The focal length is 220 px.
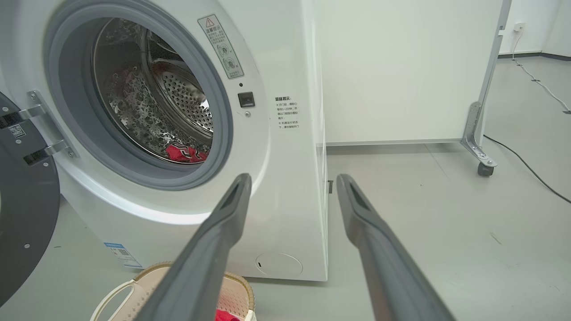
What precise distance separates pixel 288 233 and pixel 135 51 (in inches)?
24.52

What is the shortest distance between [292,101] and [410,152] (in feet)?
2.912

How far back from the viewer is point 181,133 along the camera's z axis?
2.322 feet

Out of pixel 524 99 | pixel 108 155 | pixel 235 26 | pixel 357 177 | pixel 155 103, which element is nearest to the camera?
pixel 235 26

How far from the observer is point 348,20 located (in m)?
0.695

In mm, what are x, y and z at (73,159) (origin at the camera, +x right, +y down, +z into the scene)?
(-420, -31, 427)

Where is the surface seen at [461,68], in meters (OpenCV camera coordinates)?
(0.594, -0.361, 0.721)

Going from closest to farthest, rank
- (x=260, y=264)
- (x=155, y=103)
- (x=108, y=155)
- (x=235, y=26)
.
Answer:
1. (x=235, y=26)
2. (x=108, y=155)
3. (x=260, y=264)
4. (x=155, y=103)

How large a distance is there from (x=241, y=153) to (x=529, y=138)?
1311 mm

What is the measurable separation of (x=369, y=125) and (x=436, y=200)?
37.3 cm

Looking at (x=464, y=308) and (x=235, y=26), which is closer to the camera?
(x=235, y=26)

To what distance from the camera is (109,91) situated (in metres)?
0.472

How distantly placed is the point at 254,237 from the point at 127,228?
0.985 ft

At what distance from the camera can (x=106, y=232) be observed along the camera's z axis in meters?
0.525

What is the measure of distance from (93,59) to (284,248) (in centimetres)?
50.8

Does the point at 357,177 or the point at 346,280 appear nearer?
the point at 346,280

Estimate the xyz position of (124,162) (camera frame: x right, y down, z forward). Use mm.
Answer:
(-316, -25, 430)

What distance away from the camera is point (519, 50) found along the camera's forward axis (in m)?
2.060

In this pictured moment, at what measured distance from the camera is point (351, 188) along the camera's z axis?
10.4 cm

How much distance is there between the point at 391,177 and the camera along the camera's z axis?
0.854 metres

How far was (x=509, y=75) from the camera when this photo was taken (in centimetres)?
166.5

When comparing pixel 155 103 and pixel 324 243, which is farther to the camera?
pixel 155 103

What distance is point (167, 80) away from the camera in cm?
67.2
